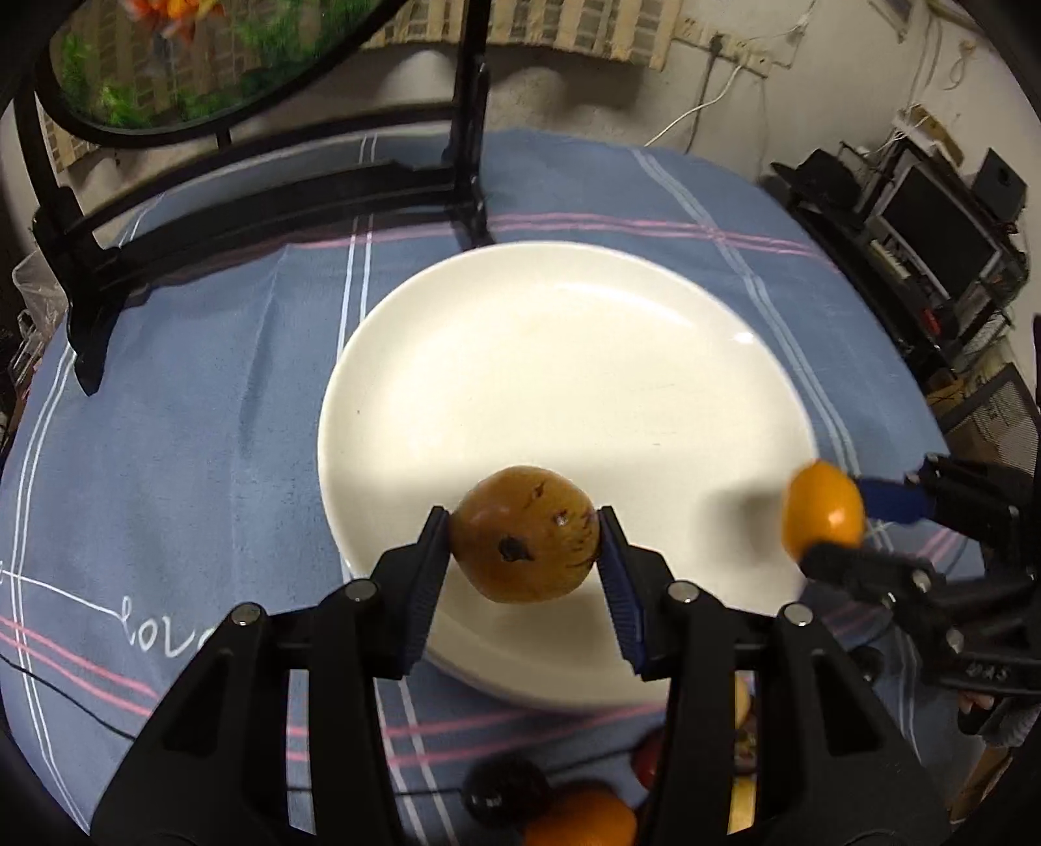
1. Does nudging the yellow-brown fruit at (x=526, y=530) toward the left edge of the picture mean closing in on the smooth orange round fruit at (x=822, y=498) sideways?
no
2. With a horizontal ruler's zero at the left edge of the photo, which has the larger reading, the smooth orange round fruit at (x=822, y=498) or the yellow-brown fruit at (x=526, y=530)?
the smooth orange round fruit
